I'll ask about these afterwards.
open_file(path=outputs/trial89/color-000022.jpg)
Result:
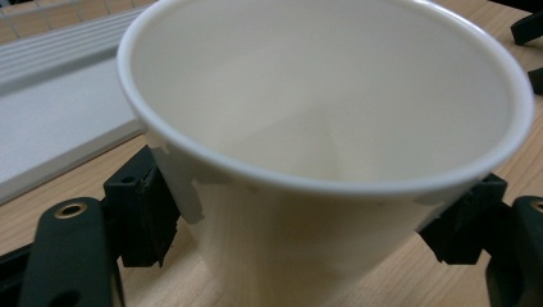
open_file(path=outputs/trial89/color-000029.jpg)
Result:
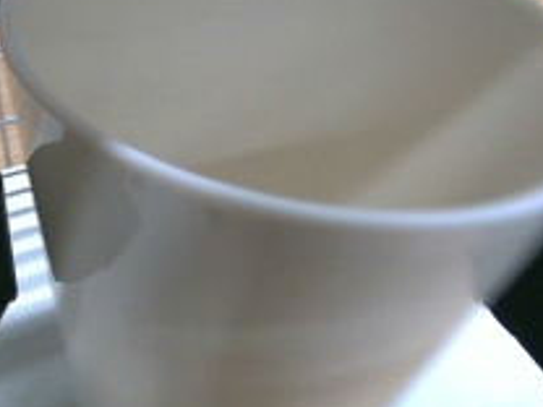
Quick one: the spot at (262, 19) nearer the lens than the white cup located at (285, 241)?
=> no
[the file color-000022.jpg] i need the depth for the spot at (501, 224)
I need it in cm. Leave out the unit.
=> 7.1
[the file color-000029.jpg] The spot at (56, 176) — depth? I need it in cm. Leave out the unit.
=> 5.9
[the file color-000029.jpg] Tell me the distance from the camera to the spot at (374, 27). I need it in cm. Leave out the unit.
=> 10.1
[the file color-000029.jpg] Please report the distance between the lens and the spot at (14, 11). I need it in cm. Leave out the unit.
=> 6.6
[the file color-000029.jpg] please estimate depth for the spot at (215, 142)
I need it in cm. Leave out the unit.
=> 11.8
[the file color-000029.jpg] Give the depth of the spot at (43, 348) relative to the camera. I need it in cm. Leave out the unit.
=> 14.4
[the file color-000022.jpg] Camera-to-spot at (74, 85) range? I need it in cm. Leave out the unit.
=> 19.3
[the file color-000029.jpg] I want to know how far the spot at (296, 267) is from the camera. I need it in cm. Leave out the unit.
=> 5.3
